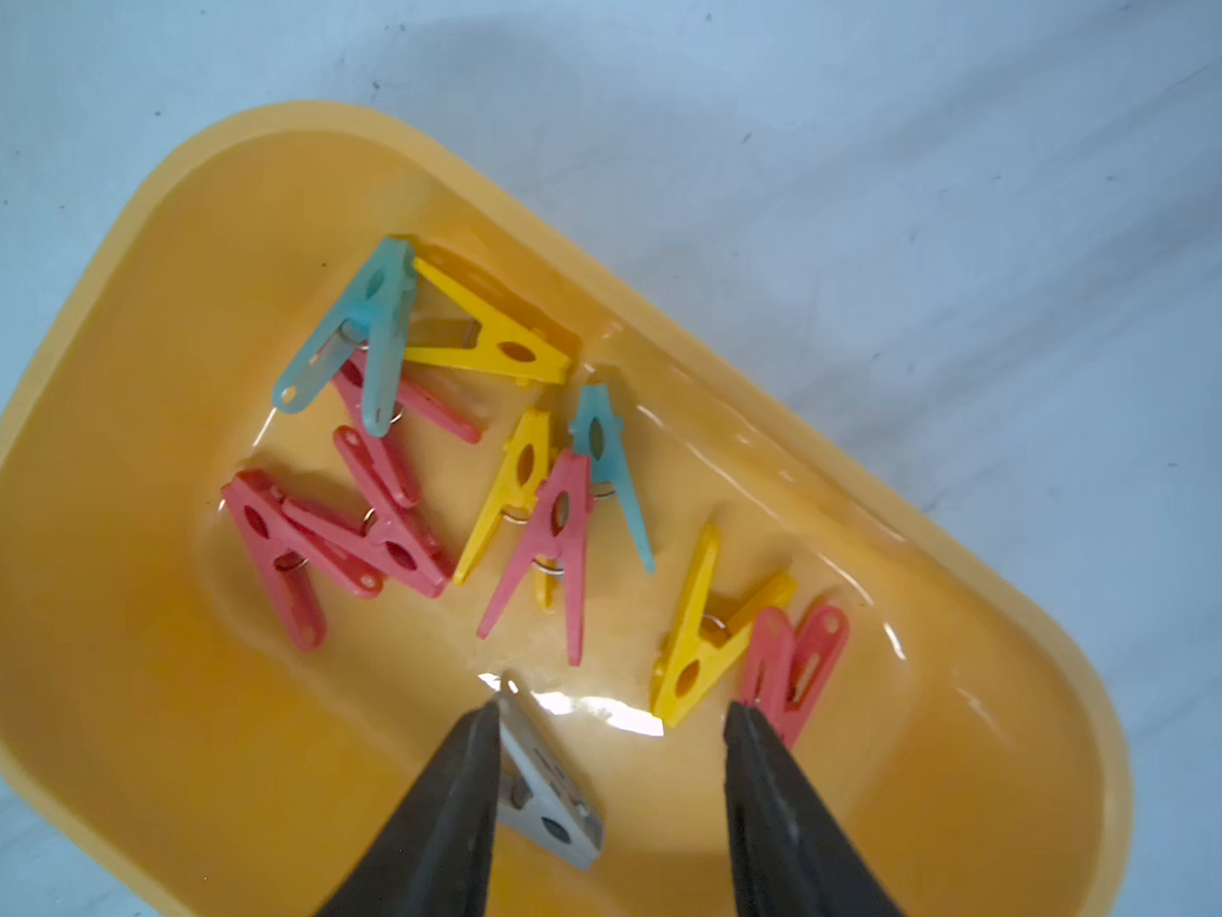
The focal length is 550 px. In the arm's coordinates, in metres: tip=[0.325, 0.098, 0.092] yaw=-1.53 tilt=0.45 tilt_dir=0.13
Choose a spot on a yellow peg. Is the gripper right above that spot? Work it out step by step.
Yellow peg: at (701, 649)
Spot straight below the gripper: (632, 591)
Gap right in the picture ≈ 0.020 m
Gap up in the picture ≈ -0.013 m
Picture right, in the arm's axes = (cos(yaw), sin(yaw)) = (cos(-1.53), sin(-1.53)) = (0.041, -0.999)
Picture up, in the arm's axes = (-sin(yaw), cos(yaw)) = (0.999, 0.041)
Move = gap right · picture right + gap up · picture up = 0.020 · (0.041, -0.999) + (-0.013) · (0.999, 0.041) = (-0.012, -0.021) m
Target = tip + move = (0.325, 0.098) + (-0.012, -0.021) = (0.313, 0.077) m
Distance to move = √((-0.012)² + (-0.021)²) = 0.024 m
Lined up (within 0.02 m)? 0.024 ≥ 0.02, so no
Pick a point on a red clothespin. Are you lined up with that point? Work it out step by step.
Red clothespin: at (789, 663)
Spot straight below the gripper: (632, 591)
Gap right in the picture ≈ 0.047 m
Gap up in the picture ≈ -0.017 m
Picture right, in the arm's axes = (cos(yaw), sin(yaw)) = (cos(-1.53), sin(-1.53)) = (0.041, -0.999)
Picture up, in the arm's axes = (-sin(yaw), cos(yaw)) = (0.999, 0.041)
Move = gap right · picture right + gap up · picture up = 0.047 · (0.041, -0.999) + (-0.017) · (0.999, 0.041) = (-0.015, -0.048) m
Target = tip + move = (0.325, 0.098) + (-0.015, -0.048) = (0.310, 0.050) m
Distance to move = √((-0.015)² + (-0.048)²) = 0.050 m
Lined up (within 0.02 m)? 0.050 ≥ 0.02, so no
